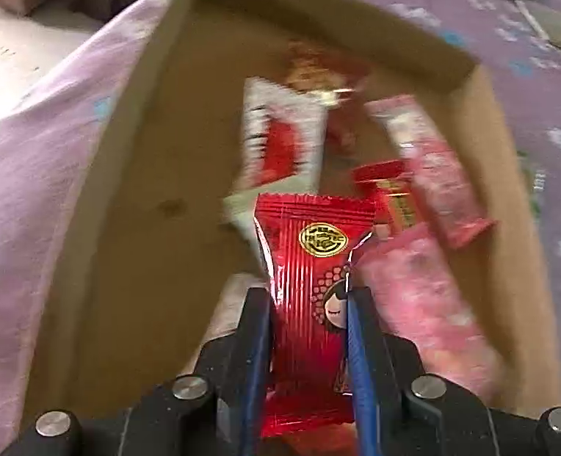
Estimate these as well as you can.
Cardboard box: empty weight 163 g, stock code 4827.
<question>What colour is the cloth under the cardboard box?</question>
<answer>The cloth is mostly purple.</answer>
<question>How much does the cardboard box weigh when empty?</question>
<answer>The cardboard box weighs 163 g when empty.</answer>
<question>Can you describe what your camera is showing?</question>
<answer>My gripper is holding a shiny wrapped packet above an open cardboard box with several other small packets in it, on a patterned purple cloth.</answer>
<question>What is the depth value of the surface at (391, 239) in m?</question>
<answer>0.195 meters</answer>
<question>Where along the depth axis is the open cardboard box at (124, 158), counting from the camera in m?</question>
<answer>0.184 meters</answer>
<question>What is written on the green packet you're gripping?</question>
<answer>The packet I'm gripping is red, not green.</answer>
